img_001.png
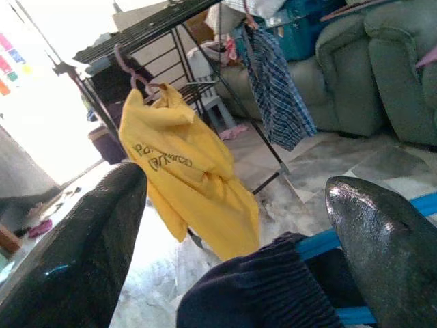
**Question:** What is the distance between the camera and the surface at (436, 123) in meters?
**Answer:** 0.920 m.

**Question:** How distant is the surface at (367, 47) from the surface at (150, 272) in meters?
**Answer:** 1.256 m.

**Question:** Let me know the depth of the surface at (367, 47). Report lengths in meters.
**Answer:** 1.011 m.

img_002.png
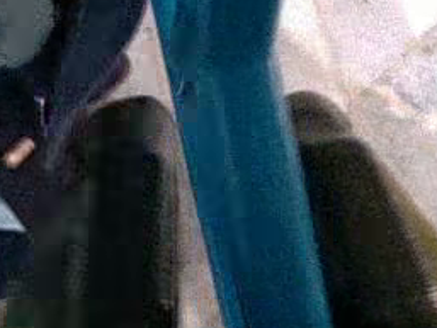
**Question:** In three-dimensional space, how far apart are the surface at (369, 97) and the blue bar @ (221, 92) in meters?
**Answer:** 0.788 m.

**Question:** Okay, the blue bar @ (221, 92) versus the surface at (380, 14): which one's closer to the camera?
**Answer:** The blue bar @ (221, 92).

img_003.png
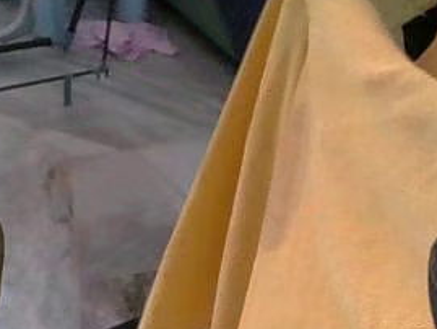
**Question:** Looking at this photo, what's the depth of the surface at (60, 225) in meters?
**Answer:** 0.987 m.

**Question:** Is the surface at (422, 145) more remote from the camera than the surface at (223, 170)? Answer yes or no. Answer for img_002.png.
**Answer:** Yes.

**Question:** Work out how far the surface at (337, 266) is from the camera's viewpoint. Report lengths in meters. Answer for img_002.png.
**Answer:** 0.068 m.

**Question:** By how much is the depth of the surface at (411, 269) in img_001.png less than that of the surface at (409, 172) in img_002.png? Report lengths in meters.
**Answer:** 0.767 m.

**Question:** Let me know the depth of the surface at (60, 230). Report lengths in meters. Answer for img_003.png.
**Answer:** 0.978 m.

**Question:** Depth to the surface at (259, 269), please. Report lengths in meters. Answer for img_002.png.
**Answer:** 0.060 m.

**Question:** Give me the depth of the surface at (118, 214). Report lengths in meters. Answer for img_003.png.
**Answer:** 1.031 m.

